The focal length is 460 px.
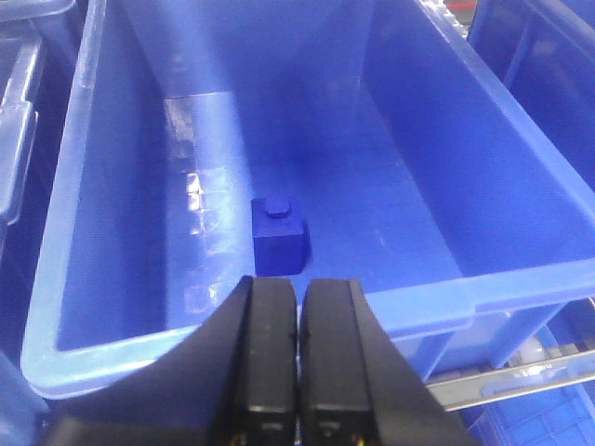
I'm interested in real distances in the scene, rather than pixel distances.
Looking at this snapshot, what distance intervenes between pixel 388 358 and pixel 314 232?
40.2cm

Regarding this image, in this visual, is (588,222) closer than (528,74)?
Yes

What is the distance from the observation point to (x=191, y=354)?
0.264 feet

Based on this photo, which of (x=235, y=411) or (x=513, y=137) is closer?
(x=235, y=411)

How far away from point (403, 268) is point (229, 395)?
403mm

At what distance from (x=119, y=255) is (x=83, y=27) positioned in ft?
0.847

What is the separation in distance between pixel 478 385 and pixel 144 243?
32.5 cm

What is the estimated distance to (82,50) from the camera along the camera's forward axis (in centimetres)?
41.9

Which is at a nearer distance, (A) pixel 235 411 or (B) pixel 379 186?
(A) pixel 235 411

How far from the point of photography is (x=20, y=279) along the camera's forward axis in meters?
0.322

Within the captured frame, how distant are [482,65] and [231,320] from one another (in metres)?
0.383

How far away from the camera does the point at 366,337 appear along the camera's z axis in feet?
0.300

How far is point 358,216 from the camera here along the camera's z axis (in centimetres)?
50.2

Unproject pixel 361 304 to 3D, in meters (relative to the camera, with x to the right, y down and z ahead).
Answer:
(0.017, 0.024, 0.106)

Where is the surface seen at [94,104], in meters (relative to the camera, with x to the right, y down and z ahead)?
(-0.156, -0.079, 0.374)

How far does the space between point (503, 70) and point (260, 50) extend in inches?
12.19

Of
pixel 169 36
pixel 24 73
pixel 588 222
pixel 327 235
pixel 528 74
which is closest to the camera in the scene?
pixel 588 222

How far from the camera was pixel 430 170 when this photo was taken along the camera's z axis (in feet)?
1.608

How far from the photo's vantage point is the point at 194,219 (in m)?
0.501

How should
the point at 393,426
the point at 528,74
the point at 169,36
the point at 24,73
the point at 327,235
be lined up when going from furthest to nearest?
1. the point at 169,36
2. the point at 528,74
3. the point at 327,235
4. the point at 24,73
5. the point at 393,426

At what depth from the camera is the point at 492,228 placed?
39.1 cm

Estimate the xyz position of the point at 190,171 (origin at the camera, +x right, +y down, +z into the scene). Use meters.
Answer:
(-0.117, -0.037, 0.553)

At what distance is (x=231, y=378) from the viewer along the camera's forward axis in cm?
7.4
